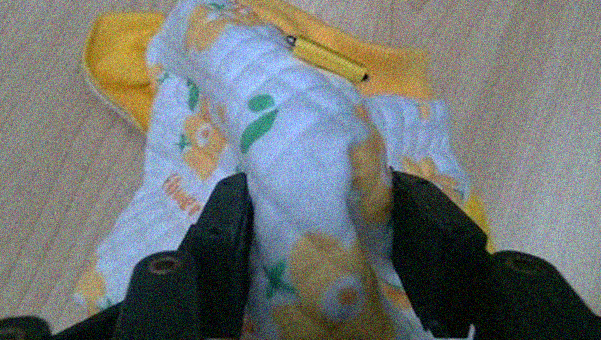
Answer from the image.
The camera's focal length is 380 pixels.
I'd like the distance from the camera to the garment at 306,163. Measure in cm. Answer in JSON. {"answer_cm": 8.3}
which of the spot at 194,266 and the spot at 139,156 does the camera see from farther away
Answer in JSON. {"answer": "spot at 139,156"}
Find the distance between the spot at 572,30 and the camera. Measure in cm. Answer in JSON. {"answer_cm": 19.7}
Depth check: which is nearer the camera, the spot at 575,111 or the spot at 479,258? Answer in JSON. {"answer": "spot at 479,258"}
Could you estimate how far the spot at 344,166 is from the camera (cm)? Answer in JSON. {"answer_cm": 8.3}
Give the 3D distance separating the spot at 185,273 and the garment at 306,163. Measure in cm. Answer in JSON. {"answer_cm": 3.4}
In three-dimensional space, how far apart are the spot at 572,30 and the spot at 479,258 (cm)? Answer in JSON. {"answer_cm": 18.3}
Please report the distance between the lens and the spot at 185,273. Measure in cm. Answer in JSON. {"answer_cm": 6.5}
